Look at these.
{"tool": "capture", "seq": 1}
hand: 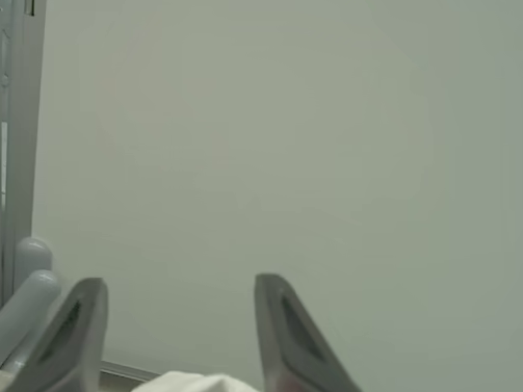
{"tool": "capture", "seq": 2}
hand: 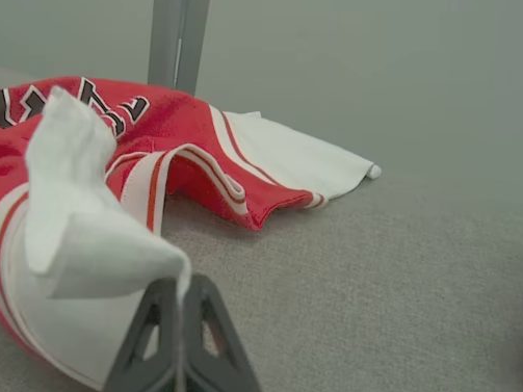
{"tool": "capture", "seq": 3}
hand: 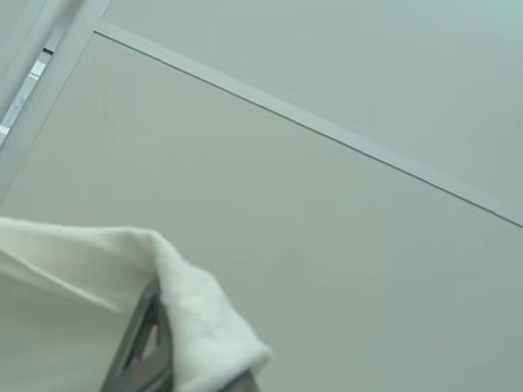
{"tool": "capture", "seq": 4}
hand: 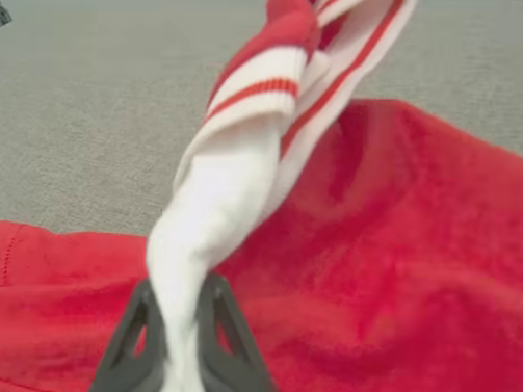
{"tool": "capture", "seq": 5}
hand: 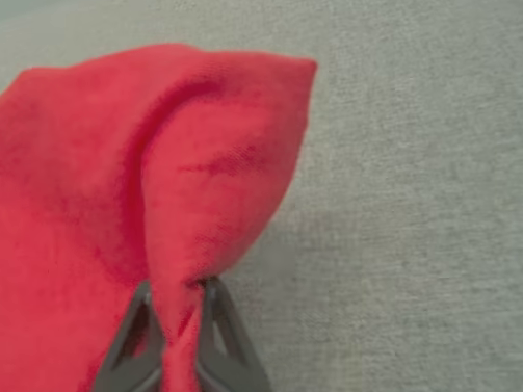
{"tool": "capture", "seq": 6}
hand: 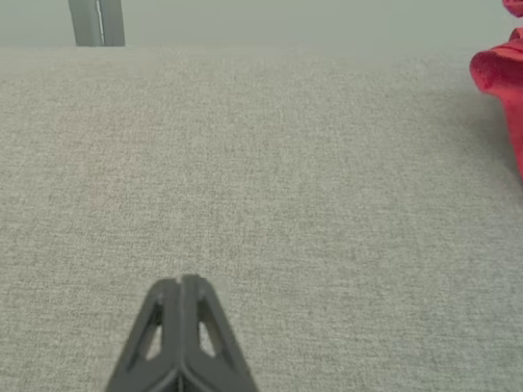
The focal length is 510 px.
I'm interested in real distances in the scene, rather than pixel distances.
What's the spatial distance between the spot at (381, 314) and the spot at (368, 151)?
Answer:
Approximately 11.1 centimetres.
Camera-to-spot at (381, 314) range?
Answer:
I'd say 20.1 centimetres.
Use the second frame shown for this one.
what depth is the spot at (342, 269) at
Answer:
Its depth is about 28.8 centimetres.
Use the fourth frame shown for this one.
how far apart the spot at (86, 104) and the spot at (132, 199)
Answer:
Around 12.2 centimetres.
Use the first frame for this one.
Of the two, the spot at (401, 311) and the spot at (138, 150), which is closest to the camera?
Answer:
The spot at (138, 150) is nearer.
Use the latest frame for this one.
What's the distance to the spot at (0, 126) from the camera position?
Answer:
28.4 centimetres.
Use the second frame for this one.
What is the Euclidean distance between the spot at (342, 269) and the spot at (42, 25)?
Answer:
They're about 63.1 centimetres apart.
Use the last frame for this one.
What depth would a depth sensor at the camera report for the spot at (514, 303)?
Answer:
Estimated at 21.3 centimetres.
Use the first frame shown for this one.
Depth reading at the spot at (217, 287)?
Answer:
The depth is 54.7 centimetres.
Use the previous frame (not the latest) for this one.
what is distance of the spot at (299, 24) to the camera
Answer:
25.3 centimetres, roughly.
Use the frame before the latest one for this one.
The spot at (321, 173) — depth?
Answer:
Maybe 18.3 centimetres.
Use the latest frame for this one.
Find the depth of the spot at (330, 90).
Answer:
Around 35.0 centimetres.
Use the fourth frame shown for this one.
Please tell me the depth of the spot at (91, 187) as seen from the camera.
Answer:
The spot at (91, 187) sits about 27.8 centimetres away.
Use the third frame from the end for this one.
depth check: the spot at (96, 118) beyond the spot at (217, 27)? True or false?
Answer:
False.
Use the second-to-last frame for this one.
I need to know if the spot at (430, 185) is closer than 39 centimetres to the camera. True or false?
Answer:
True.
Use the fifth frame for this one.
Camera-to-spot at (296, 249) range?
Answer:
Its depth is about 16.3 centimetres.
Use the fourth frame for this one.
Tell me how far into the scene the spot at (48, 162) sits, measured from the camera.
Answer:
Its depth is about 30.3 centimetres.
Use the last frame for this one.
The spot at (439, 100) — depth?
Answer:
The depth is 34.8 centimetres.
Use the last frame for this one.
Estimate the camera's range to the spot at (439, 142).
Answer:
About 30.2 centimetres from the camera.
